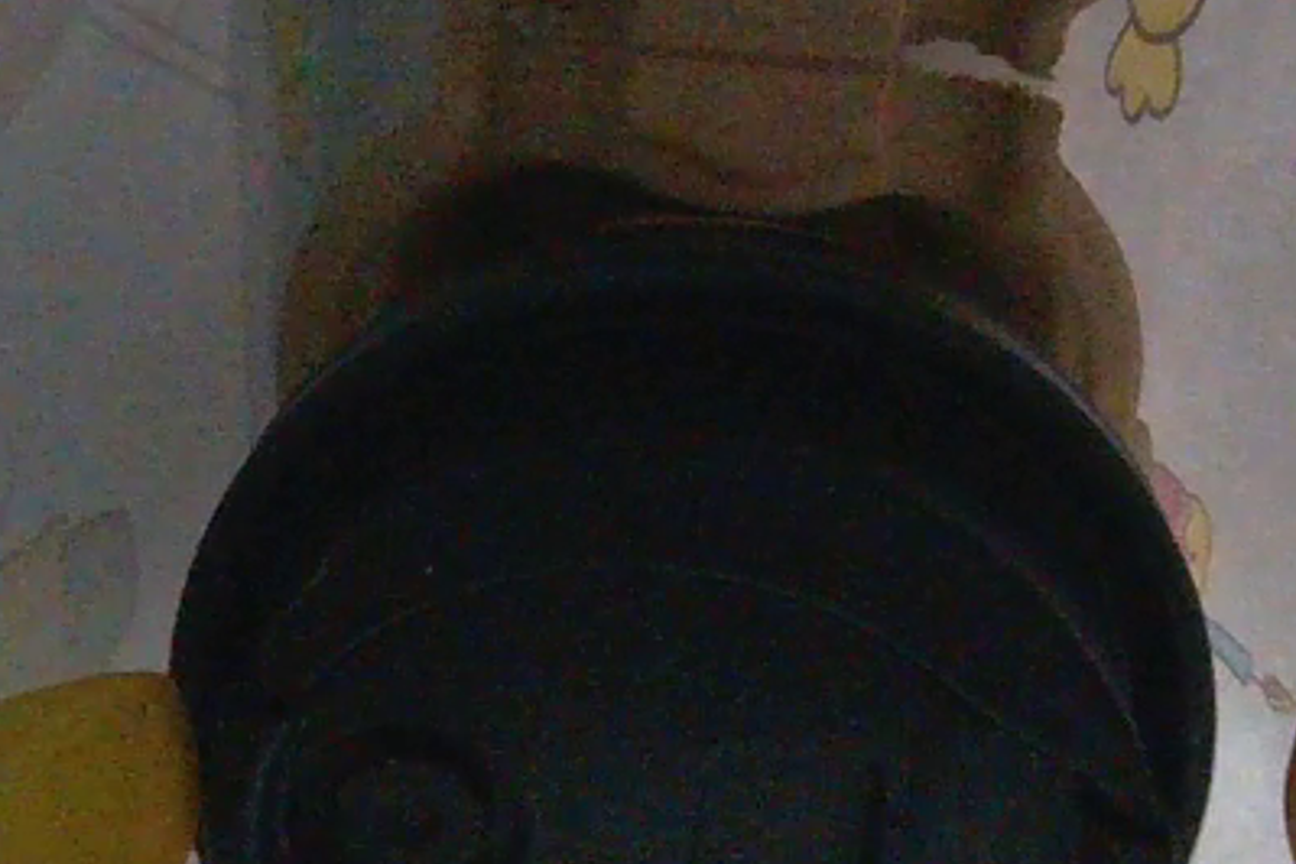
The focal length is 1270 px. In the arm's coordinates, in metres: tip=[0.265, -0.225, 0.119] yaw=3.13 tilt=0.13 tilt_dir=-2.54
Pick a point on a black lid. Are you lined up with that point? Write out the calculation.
Black lid: pixel (693, 654)
Going straight down, the gripper lands at: (734, 751)
Offset right in the picture ≈ -0.003 m
Offset up in the picture ≈ 0.016 m
Picture right, in the arm's axes = (cos(yaw), sin(yaw)) = (cos(3.13), sin(3.13)) = (-1.000, 0.012)
Picture up, in the arm's axes = (-sin(yaw), cos(yaw)) = (-0.012, -1.000)
Move = offset right × picture right + offset up × picture up = -0.003 × (-1.000, 0.012) + 0.016 × (-0.012, -1.000) = (0.003, -0.016) m
Goal = tip + move = (0.265, -0.225) + (0.003, -0.016) = (0.268, -0.241) m
Length of the move = √(0.003² + (-0.016)²) = 0.016 m
Lined up (within 0.02 m)? 0.016 < 0.02, so yes
